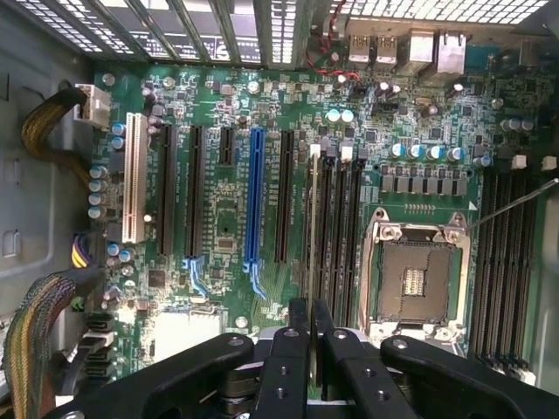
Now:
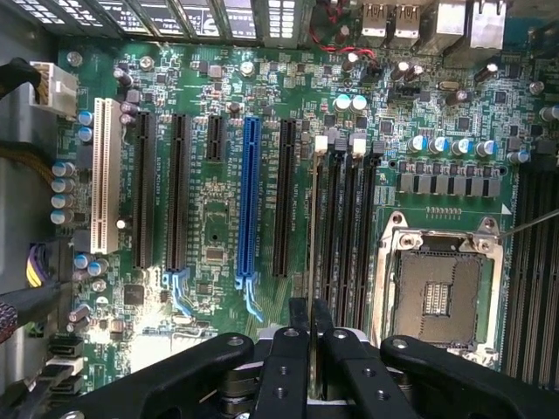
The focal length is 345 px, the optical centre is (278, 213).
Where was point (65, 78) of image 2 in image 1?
[102, 96]
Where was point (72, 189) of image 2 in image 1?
[105, 189]
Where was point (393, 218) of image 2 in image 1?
[376, 213]
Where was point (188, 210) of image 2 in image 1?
[203, 207]
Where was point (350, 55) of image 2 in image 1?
[340, 77]
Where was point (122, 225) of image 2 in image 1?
[149, 219]
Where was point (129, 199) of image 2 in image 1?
[153, 197]
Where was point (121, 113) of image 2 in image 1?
[148, 125]
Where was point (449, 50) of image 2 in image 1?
[422, 72]
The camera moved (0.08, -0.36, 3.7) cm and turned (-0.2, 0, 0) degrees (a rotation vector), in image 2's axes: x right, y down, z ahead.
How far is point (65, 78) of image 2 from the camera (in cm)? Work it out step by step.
In image 1: (102, 96)
Lens distortion: small
Without the rotation = (102, 96) rotated by (0.2, 0, 0) degrees = (102, 95)
Parallax in x = 102 - 65 = 37 px
Pixels from centre = 102 - 278 = -176 px
Depth = (focal length * move right - pixels from centre * move ahead) / parallax = (345 * 0.08 - (-176) * 3.7) / 37 = (27.6 - (-651.2)) / 37 = 678.8 / 37 = 18.3 cm
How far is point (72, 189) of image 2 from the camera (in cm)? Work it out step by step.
In image 1: (105, 189)
Lens distortion: small
Without the rotation = (105, 189) rotated by (0.2, 0, 0) degrees = (105, 188)
Parallax in x = 105 - 72 = 33 px
Pixels from centre = 105 - 278 = -173 px
Depth = (focal length * move right - pixels from centre * move ahead) / parallax = (345 * 0.08 - (-173) * 3.7) / 33 = (27.6 - (-640.1)) / 33 = 667.7 / 33 = 20.2 cm
